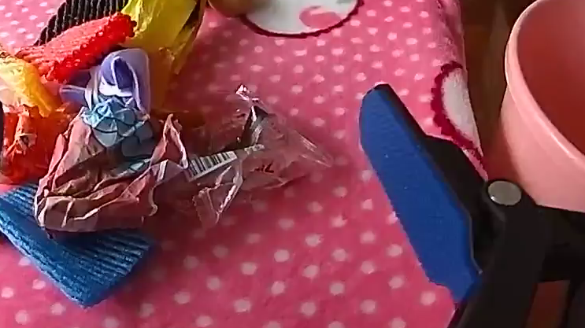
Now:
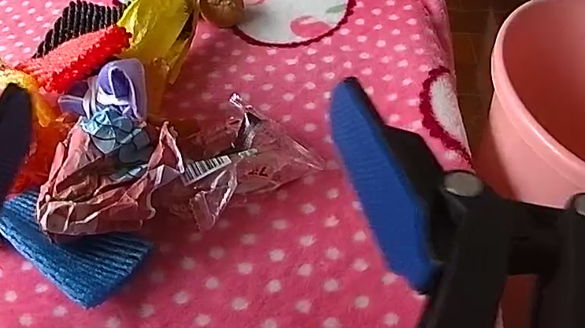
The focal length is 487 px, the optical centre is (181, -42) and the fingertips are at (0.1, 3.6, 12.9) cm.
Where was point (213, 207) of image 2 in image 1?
[217, 204]
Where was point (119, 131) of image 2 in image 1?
[121, 124]
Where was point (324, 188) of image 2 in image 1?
[332, 186]
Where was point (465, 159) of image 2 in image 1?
[477, 158]
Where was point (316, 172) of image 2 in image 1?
[324, 169]
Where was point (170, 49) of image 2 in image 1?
[176, 39]
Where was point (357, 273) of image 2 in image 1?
[364, 276]
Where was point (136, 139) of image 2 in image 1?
[139, 132]
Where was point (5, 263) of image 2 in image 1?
[1, 258]
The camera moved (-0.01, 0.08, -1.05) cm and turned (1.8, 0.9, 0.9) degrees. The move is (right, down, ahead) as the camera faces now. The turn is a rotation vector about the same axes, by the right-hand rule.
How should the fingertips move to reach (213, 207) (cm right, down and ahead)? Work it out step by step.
Match in image 1: (217, 204)
Lens distortion: too large to triangulate
Depth ≈ 22.3 cm
Right of the camera ≈ 1.6 cm
Down from the camera ≈ 12.6 cm
Offset = (right, down, depth) - fingertips = (1.6, 12.6, 22.3) - (0.1, 3.6, 12.9) = (1.5, 9.0, 9.4) cm
Is that point where the fingertips would close? no
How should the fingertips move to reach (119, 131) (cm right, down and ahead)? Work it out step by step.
Match in image 1: (121, 124)
Lens distortion: too large to triangulate
Depth ≈ 24.5 cm
Right of the camera ≈ -3.3 cm
Down from the camera ≈ 9.2 cm
Offset = (right, down, depth) - fingertips = (-3.3, 9.2, 24.5) - (0.1, 3.6, 12.9) = (-3.4, 5.6, 11.6) cm
Is that point where the fingertips would close? no
